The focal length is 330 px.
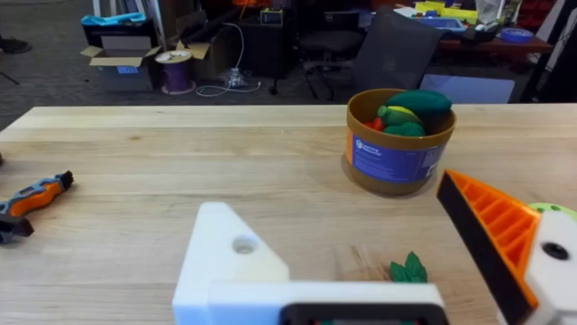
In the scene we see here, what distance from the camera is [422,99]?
0.44 metres

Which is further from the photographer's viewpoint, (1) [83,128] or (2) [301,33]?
(2) [301,33]

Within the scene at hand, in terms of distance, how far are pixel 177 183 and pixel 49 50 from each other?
174.99 inches

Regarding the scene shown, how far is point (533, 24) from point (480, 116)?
11.304ft

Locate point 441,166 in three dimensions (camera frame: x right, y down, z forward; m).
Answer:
(0.235, 0.001, 0.496)

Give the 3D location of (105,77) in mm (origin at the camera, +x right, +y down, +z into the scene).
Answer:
(-1558, -766, 2842)

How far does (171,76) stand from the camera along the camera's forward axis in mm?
2788

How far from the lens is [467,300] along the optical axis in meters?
0.32

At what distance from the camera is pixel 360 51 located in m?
1.54

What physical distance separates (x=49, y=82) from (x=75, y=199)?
3332mm

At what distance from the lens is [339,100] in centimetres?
271.7

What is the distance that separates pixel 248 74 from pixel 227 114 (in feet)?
8.59

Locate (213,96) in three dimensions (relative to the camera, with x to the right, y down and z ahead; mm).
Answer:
(-619, -592, 2794)

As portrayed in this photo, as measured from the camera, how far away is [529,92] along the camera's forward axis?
2140mm

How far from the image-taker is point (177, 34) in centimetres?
310.4

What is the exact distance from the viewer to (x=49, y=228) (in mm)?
395

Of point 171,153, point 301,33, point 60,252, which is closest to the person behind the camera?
point 60,252

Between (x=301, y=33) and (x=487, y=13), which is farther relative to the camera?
(x=301, y=33)

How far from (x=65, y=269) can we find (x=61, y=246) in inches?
1.47

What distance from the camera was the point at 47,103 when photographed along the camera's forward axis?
268.9cm

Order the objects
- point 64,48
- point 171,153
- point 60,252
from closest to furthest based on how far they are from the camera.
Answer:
point 60,252
point 171,153
point 64,48

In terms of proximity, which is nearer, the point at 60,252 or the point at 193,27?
the point at 60,252

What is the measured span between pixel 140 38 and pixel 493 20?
102.55 inches
